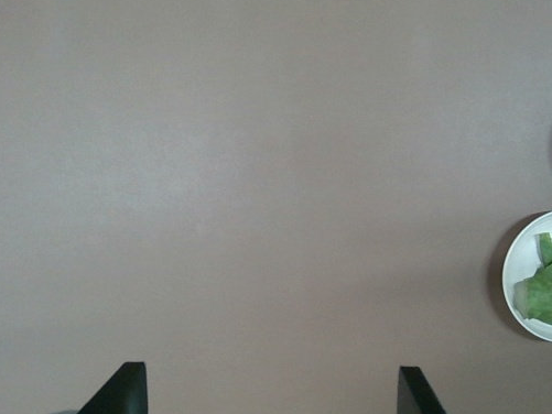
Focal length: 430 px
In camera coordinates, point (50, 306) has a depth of 0.65 m.
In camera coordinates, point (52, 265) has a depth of 0.65 m.
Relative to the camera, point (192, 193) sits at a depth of 0.63 m.
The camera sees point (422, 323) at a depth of 0.62 m.
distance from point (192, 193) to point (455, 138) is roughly 0.39 m
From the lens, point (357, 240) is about 0.62 m away.
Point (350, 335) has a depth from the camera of 0.63 m.
